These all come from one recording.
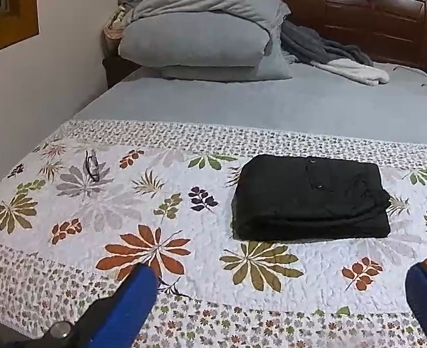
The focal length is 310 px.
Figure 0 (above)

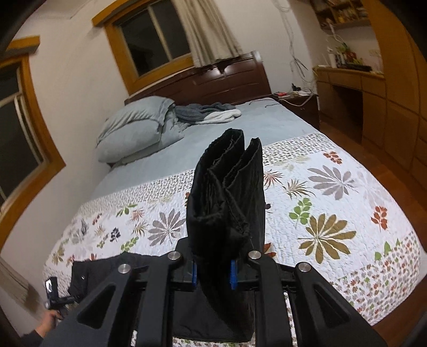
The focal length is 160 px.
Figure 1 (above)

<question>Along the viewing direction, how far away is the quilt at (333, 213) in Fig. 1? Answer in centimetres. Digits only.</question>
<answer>34.7</answer>
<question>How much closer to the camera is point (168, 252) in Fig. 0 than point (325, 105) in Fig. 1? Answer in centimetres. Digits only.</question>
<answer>102.4</answer>
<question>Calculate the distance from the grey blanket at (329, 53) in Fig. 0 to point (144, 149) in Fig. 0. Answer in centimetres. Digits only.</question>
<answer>119.9</answer>
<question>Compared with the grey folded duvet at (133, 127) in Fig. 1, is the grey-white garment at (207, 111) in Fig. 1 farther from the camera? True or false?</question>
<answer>true</answer>
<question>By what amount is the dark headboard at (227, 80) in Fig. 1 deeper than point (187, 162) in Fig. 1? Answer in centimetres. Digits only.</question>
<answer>69.8</answer>
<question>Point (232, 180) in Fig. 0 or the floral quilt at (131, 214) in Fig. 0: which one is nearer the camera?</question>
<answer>floral quilt at (131, 214) in Fig. 0</answer>
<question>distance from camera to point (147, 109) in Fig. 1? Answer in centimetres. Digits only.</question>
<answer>115.2</answer>
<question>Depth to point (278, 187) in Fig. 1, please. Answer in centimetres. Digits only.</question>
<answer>51.3</answer>
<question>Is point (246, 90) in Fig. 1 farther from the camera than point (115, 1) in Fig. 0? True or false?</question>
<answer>false</answer>
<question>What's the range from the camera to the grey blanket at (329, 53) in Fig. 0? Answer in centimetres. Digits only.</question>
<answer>152.2</answer>
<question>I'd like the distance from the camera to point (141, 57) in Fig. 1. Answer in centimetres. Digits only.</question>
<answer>161.0</answer>
